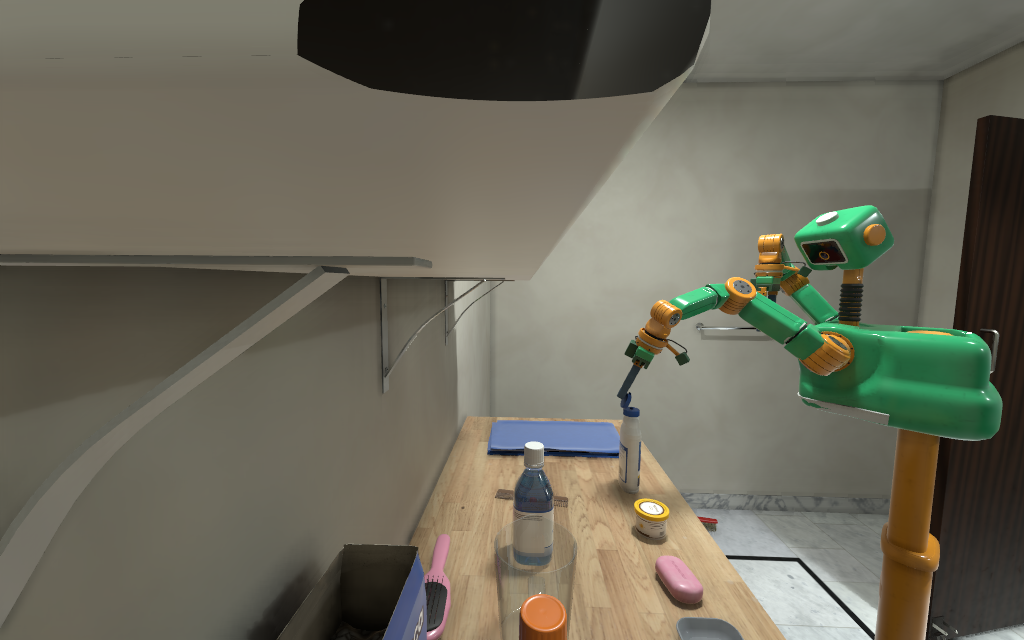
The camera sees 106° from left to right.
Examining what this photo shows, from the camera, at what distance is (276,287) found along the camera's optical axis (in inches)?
14.22

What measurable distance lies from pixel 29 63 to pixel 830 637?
2.43 metres

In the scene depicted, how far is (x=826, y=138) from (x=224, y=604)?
3108 mm

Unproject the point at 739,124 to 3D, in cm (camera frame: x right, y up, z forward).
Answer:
(133.0, 114.3, 226.5)

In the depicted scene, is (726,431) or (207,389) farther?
(726,431)

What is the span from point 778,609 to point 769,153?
92.56 inches

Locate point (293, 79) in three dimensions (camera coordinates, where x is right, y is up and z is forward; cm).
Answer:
(-0.9, 1.0, 1.6)

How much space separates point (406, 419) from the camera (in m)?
0.76

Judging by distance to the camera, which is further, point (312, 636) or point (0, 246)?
point (312, 636)

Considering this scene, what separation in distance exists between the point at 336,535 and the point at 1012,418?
240.9cm

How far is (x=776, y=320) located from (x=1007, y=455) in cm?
158.7

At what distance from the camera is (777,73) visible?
2150mm

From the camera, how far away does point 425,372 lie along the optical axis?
0.90 metres

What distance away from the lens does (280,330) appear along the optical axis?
36.8 centimetres

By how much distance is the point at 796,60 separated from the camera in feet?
6.64

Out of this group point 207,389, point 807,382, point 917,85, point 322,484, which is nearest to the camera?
point 207,389

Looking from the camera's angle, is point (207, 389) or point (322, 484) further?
point (322, 484)

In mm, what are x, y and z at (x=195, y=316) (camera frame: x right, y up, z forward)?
(-223, 2, 273)

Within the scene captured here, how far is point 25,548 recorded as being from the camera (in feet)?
0.50

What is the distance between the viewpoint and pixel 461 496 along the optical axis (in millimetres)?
946

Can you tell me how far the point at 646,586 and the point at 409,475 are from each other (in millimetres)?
477

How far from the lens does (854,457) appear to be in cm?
242.3

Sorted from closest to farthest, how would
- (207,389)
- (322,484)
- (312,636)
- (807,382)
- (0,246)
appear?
(0,246) → (207,389) → (312,636) → (322,484) → (807,382)
